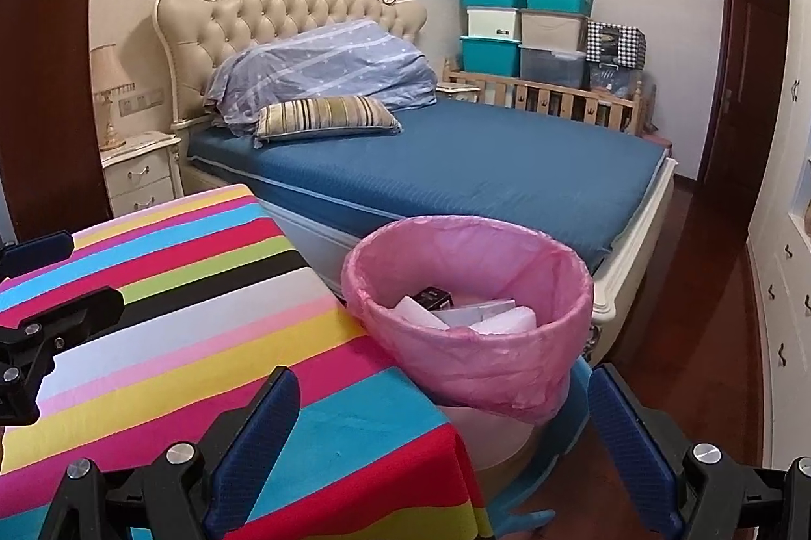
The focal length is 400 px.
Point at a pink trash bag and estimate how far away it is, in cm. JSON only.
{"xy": [516, 377], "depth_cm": 29.6}
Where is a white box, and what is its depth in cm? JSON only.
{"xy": [483, 22], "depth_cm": 304.9}
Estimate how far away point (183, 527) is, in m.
0.051
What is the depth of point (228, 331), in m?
0.310
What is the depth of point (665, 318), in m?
1.513
